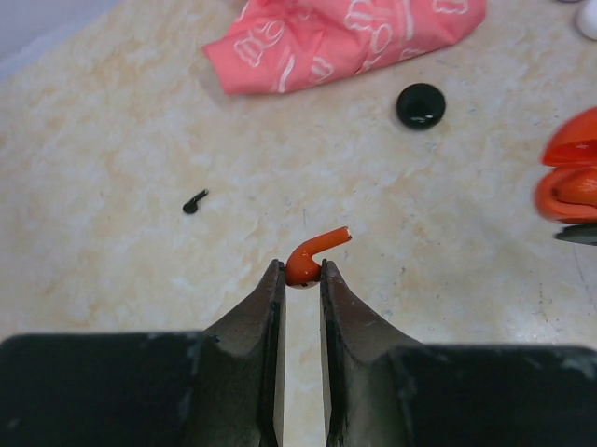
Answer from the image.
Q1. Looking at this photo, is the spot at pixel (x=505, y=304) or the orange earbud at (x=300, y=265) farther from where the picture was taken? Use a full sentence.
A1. Between the spot at pixel (x=505, y=304) and the orange earbud at (x=300, y=265), the one lying at greater depth is the spot at pixel (x=505, y=304).

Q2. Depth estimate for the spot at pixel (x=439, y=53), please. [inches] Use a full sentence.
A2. From where the picture was taken, the spot at pixel (x=439, y=53) is about 15.4 in away.

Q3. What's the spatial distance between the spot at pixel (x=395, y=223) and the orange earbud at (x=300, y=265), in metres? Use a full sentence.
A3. The real-world distance between the spot at pixel (x=395, y=223) and the orange earbud at (x=300, y=265) is approximately 0.228 m.

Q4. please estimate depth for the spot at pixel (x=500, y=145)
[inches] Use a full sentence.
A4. The camera sees the spot at pixel (x=500, y=145) at a depth of 13.8 in.

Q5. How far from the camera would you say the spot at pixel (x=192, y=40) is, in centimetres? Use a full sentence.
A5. The camera is separated from the spot at pixel (x=192, y=40) by 45.4 cm.

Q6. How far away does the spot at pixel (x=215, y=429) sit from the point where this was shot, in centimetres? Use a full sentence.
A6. The camera sees the spot at pixel (x=215, y=429) at a depth of 4.1 cm.

